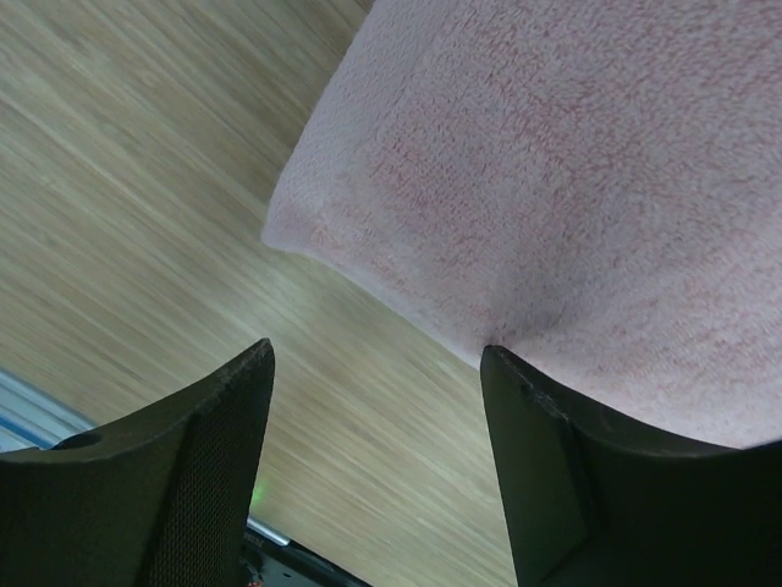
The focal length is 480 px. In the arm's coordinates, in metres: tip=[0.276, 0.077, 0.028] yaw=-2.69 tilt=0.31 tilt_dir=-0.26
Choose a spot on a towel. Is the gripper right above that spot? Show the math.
Towel: pixel (546, 177)
Spot straight below the gripper: (393, 319)
Error right in the image ≈ 0.039 m
Error up in the image ≈ 0.058 m
Image right, in the arm's axes = (cos(yaw), sin(yaw)) = (cos(-2.69), sin(-2.69)) = (-0.900, -0.436)
Image up, in the arm's axes = (-sin(yaw), cos(yaw)) = (0.436, -0.900)
Move = error right × image right + error up × image up = 0.039 × (-0.900, -0.436) + 0.058 × (0.436, -0.900) = (-0.010, -0.069) m
Goal = tip + move = (0.276, 0.077) + (-0.010, -0.069) = (0.266, 0.008) m
Length of the move = √((-0.010)² + (-0.069)²) = 0.070 m
Lined up (within 0.02 m)? 0.070 ≥ 0.02, so no
